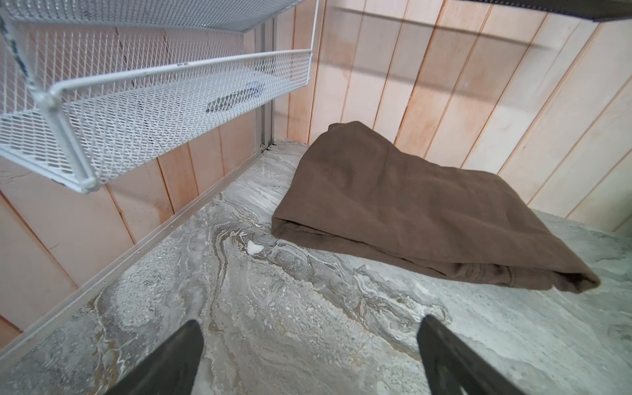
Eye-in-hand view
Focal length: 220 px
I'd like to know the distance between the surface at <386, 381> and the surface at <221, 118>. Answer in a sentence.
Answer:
I'd say 25.9 cm.
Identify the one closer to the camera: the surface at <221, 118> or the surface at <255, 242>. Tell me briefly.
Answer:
Going with the surface at <221, 118>.
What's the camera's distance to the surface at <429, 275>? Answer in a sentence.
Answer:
It's 26.9 cm away.
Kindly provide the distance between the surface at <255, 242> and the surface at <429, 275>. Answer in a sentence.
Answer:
My estimate is 21.7 cm.
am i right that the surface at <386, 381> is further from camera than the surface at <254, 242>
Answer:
No.
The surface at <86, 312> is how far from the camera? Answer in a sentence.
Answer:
It's about 19.6 cm away.
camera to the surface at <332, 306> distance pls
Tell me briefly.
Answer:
Approximately 22.6 cm.
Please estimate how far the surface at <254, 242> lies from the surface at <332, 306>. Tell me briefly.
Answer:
About 11.9 cm, straight-line.
